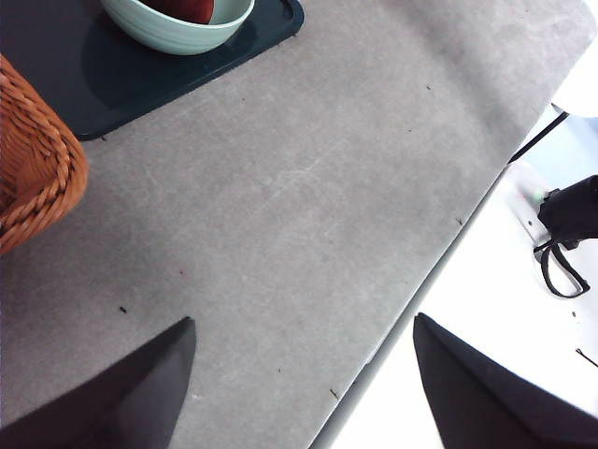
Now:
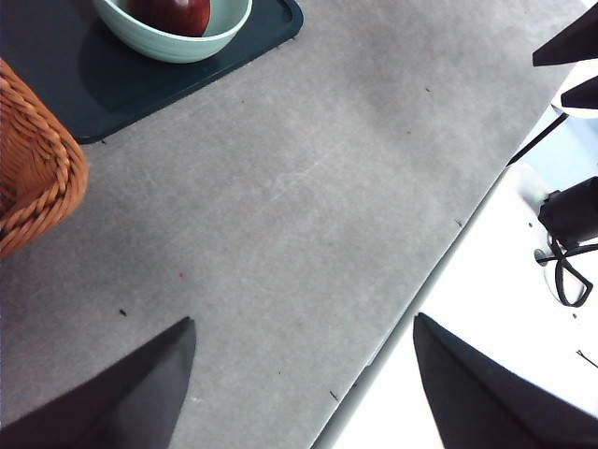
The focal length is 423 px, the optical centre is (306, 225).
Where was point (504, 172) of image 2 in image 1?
[504, 171]
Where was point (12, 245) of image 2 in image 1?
[12, 242]
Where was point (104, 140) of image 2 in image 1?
[104, 137]
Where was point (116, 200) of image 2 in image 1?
[116, 197]
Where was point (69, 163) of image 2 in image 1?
[69, 159]
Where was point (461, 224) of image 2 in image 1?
[461, 223]
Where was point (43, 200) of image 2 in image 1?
[43, 197]
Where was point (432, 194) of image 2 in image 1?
[432, 192]
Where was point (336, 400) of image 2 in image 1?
[336, 398]
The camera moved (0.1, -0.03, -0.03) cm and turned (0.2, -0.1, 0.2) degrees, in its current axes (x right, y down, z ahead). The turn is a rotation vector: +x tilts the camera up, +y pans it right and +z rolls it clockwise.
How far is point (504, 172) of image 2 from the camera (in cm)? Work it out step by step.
Match in image 1: (504, 171)
Lens distortion: small
Corrected for the turn = (504, 171) rotated by (-0.2, 0.1, -0.2) degrees = (505, 172)
Parallax in x = 505 − 504 = 1 px, too small to triangulate
Depth by eye ≈ 49.2 cm
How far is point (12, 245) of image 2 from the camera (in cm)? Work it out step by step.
Match in image 1: (12, 242)
Lens distortion: small
Corrected for the turn = (12, 242) rotated by (-0.2, 0.1, -0.2) degrees = (13, 244)
Parallax in x = 13 − 12 = 1 px, too small to triangulate
Depth by eye ≈ 20.7 cm
